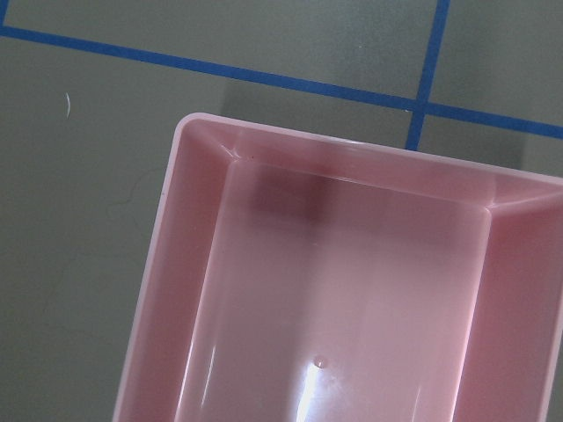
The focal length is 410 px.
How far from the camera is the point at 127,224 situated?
364 millimetres

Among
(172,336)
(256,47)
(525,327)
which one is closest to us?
(525,327)

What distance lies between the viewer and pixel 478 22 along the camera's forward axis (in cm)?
33.8

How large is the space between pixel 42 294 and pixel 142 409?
163mm

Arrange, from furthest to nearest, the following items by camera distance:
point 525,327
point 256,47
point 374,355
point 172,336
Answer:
point 256,47, point 374,355, point 172,336, point 525,327

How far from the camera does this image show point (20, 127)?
0.380 m

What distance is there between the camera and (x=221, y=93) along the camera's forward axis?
36.0cm

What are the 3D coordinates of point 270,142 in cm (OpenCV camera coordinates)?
(-0.8, -4.6, 27.8)

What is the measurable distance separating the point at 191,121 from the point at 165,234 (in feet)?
0.242

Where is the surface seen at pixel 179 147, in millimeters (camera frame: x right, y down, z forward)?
(-65, -39, 257)

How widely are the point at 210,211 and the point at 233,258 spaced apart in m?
0.046

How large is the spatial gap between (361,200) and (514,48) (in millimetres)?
176

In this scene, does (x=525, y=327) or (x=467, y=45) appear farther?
(x=467, y=45)

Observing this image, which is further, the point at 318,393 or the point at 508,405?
the point at 318,393

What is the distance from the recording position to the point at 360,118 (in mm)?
346

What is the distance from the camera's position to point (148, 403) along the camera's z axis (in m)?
0.288

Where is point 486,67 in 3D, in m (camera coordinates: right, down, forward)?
(0.169, -0.118, 0.336)

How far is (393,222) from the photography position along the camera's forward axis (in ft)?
1.103

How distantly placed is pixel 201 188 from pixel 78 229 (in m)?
0.143

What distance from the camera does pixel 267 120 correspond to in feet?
1.163

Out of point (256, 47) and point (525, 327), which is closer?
point (525, 327)

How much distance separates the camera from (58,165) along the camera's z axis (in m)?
0.374

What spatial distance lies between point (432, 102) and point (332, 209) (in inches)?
4.80
